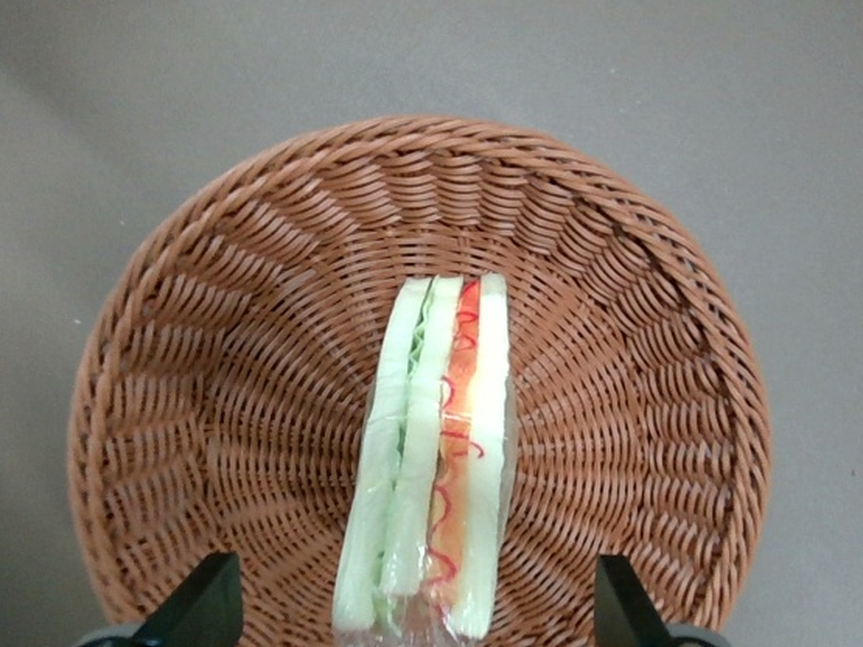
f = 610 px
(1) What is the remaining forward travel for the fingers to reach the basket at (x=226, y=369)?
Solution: 5.2 in.
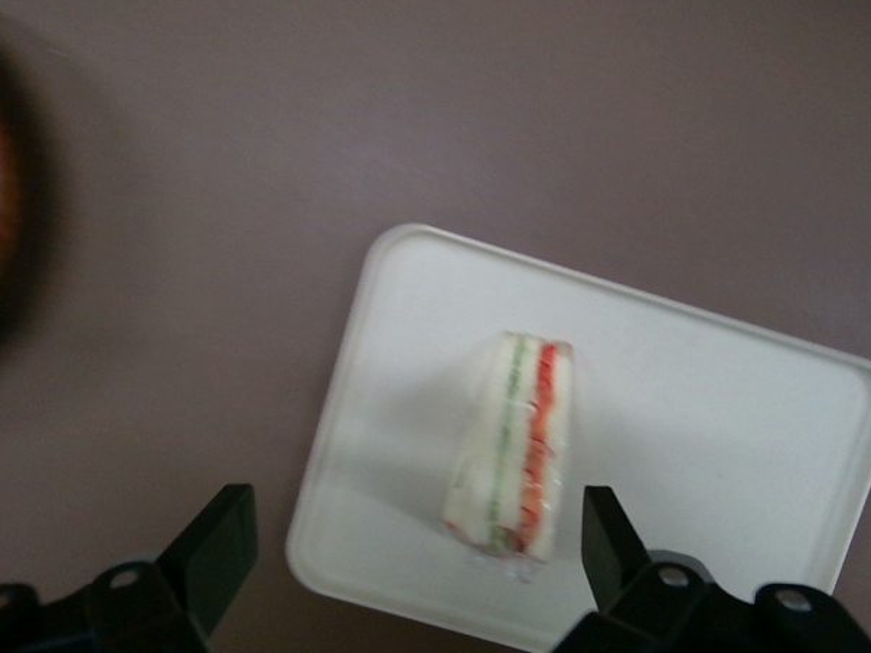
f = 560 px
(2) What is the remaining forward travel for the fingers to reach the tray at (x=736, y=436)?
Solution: 8.6 in.
